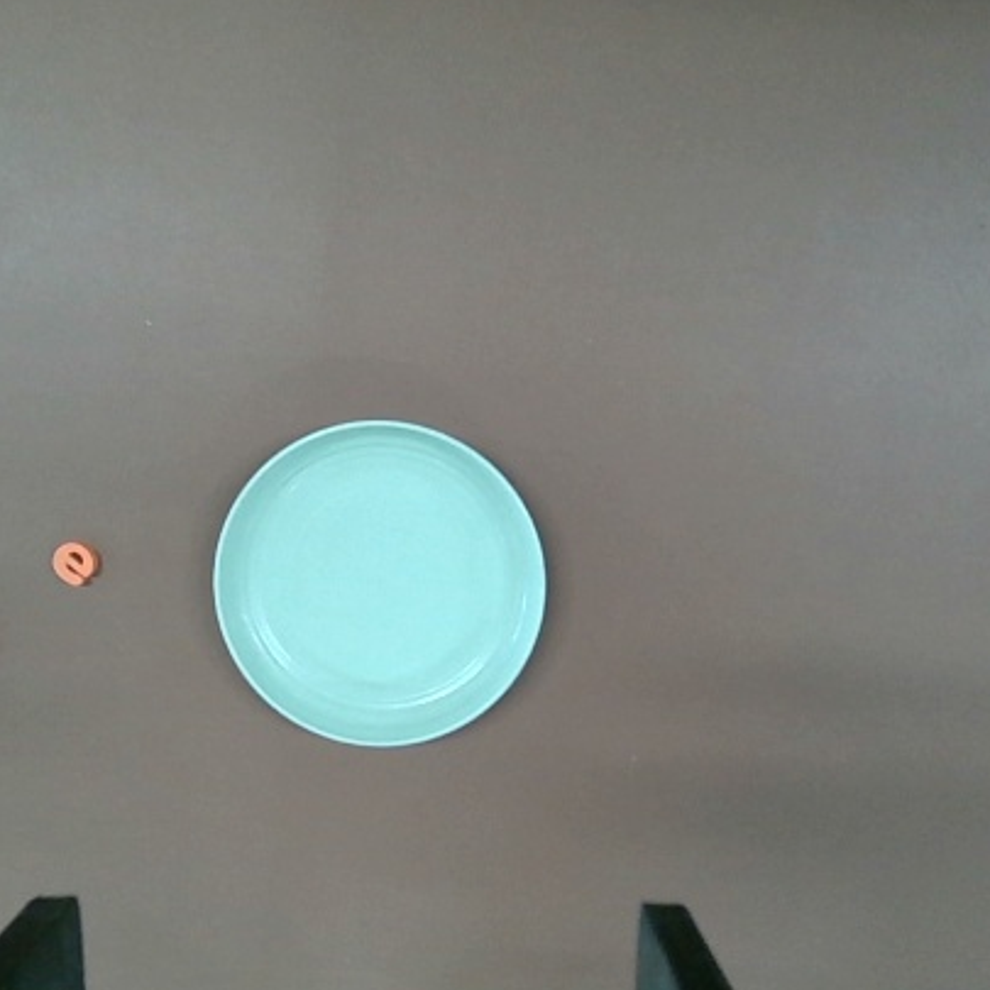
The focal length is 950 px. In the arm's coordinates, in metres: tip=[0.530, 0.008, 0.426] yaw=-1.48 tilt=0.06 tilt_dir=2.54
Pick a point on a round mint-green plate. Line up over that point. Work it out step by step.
Round mint-green plate: pixel (380, 565)
Going straight down, the gripper lands at: (433, 565)
Error right in the picture ≈ -0.033 m
Error up in the picture ≈ 0.000 m
Picture right, in the arm's axes = (cos(yaw), sin(yaw)) = (cos(-1.48), sin(-1.48)) = (0.091, -0.996)
Picture up, in the arm's axes = (-sin(yaw), cos(yaw)) = (0.996, 0.091)
Move = error right × picture right + error up × picture up = -0.033 × (0.091, -0.996) + 0.000 × (0.996, 0.091) = (-0.003, 0.033) m
Target = tip + move = (0.530, 0.008) + (-0.003, 0.033) = (0.527, 0.041) m
Distance to move = √((-0.003)² + 0.033²) = 0.033 m
Lined up to begin with (within 0.02 m)? 0.033 ≥ 0.02, so no
